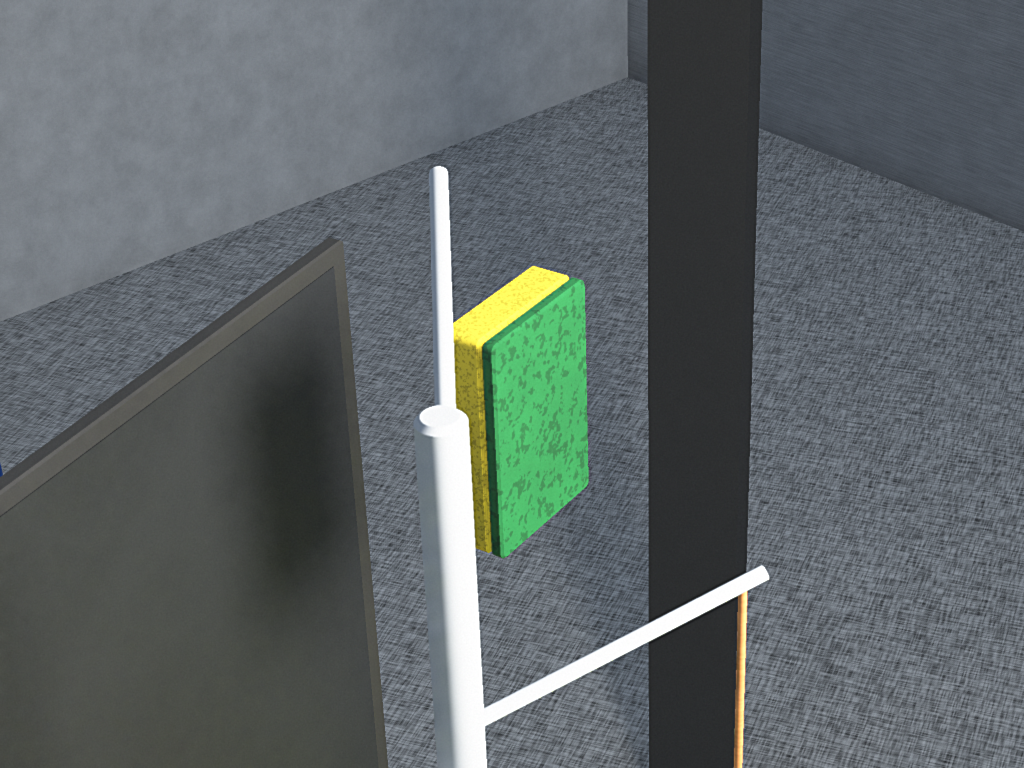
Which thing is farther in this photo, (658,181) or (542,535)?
(542,535)

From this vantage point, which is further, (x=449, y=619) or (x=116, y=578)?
(x=116, y=578)

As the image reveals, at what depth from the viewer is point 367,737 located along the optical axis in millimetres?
1047

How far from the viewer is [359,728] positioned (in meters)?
1.037

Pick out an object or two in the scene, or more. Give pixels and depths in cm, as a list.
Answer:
- sponge (523, 404): 79.5 cm

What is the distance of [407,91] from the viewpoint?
408.7cm

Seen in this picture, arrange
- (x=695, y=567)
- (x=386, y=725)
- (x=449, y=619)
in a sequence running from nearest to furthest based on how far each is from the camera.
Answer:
(x=449, y=619), (x=695, y=567), (x=386, y=725)

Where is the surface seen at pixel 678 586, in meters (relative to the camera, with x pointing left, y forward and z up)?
(-0.189, 2.371, -0.230)

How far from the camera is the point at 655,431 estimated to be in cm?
227.6

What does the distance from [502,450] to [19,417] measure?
2.703 metres

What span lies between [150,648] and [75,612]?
0.191 ft

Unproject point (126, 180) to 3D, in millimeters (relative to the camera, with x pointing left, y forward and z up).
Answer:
(688, 3721, 363)

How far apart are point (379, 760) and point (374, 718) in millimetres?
29

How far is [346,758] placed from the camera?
3.388ft

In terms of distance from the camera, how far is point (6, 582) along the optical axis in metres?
0.770

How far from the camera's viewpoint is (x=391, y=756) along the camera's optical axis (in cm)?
263.8

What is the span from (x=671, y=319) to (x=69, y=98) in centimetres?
171.7

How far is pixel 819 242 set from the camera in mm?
3802
